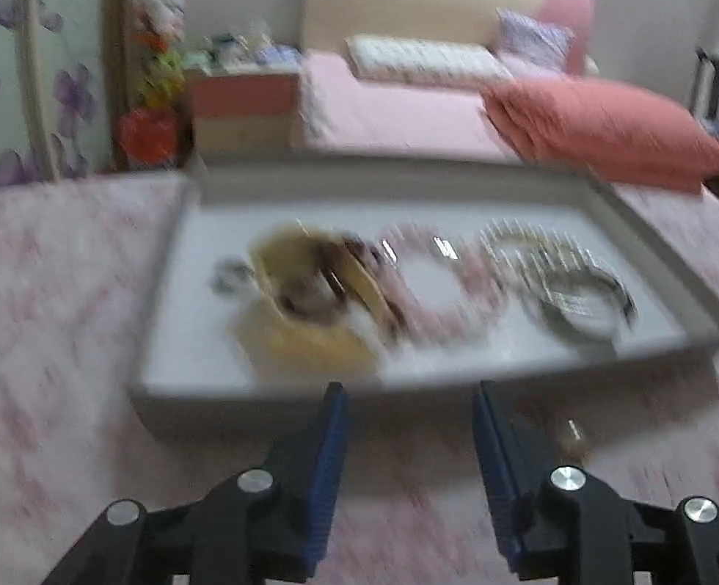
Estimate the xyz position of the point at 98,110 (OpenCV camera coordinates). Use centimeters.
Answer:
(-114.3, -76.1, 158.9)

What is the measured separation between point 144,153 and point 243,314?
1.73 m

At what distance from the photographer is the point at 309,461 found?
8.5 cm

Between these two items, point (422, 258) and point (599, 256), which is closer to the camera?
point (422, 258)

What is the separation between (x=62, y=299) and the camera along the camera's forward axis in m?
0.23

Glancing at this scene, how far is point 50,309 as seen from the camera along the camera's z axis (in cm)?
21.9

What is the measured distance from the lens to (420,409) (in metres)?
0.17

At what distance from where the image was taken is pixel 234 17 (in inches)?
68.41

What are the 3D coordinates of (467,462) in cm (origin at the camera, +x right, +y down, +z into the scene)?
(4.4, 7.1, 17.6)

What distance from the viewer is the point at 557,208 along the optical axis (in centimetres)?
35.3

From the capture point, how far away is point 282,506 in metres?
0.07

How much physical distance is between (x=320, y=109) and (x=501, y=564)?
1386mm

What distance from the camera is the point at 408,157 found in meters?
0.33

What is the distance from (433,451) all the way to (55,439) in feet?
0.56

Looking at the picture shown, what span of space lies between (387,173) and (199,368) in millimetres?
200

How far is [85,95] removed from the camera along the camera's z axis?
1422 mm

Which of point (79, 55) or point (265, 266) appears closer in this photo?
point (265, 266)

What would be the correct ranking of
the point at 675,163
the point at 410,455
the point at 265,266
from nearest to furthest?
the point at 410,455, the point at 265,266, the point at 675,163

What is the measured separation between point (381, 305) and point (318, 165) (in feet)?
0.48

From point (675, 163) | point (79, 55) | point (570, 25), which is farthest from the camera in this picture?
point (570, 25)

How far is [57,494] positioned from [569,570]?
186 millimetres

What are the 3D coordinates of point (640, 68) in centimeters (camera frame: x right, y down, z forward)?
(167.1, -137.9, 210.7)

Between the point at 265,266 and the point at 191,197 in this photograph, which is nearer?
the point at 265,266
